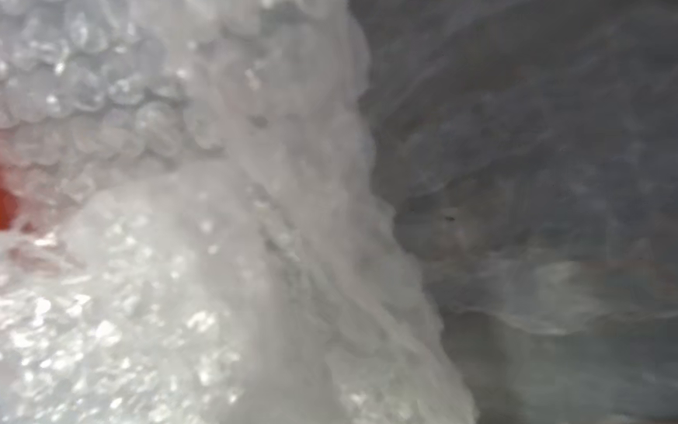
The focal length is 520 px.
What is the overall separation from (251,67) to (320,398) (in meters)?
0.064

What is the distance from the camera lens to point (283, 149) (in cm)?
8.5

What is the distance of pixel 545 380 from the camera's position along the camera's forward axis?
8.1cm

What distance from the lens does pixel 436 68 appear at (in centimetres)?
6.9

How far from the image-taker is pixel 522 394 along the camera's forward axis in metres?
0.085

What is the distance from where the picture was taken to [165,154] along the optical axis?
9.8cm

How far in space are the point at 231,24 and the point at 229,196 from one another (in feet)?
0.094

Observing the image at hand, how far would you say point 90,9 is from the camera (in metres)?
0.089

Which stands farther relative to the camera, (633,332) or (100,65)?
(100,65)

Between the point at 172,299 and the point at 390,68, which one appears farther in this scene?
the point at 172,299

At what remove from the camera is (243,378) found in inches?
4.55

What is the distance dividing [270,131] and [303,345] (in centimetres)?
4.2

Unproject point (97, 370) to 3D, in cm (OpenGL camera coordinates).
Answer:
(-6.2, -3.8, -13.6)

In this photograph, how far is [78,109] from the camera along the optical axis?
0.335 ft

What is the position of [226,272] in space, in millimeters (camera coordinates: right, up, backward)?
(-22, -11, -104)

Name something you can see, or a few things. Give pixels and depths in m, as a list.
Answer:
- sheet (258, 329): 0.107 m

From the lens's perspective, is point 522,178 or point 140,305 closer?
point 522,178

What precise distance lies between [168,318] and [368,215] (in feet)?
0.194
